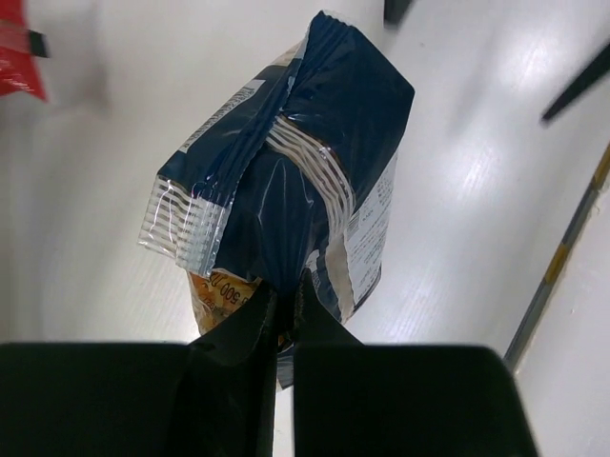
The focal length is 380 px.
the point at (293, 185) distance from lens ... 12 cm
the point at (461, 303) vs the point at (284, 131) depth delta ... 22 cm
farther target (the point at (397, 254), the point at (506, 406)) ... the point at (397, 254)
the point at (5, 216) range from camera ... 33 cm
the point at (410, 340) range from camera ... 34 cm
